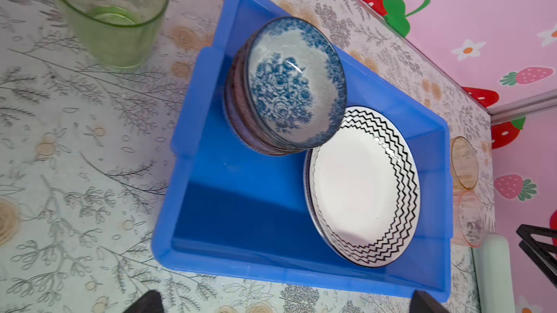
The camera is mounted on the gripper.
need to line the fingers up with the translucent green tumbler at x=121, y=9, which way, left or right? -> My answer: left.
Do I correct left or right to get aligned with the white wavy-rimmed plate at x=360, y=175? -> Looks like right.
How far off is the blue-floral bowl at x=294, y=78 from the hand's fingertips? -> My estimate: 240 millimetres.
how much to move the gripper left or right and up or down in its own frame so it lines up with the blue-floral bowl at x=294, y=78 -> In gripper coordinates, pointing the fingers straight at the blue-floral bowl at x=294, y=78 calls for a shift of 12 millimetres right and 34 millimetres up.
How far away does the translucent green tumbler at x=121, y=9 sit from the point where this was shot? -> The depth is 273 millimetres.
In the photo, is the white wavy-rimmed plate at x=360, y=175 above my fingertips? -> Yes.
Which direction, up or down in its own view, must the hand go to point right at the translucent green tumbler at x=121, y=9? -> That's a move up.
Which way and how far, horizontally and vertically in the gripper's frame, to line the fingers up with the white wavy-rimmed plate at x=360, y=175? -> It's 117 millimetres right and 110 millimetres down in the gripper's frame.
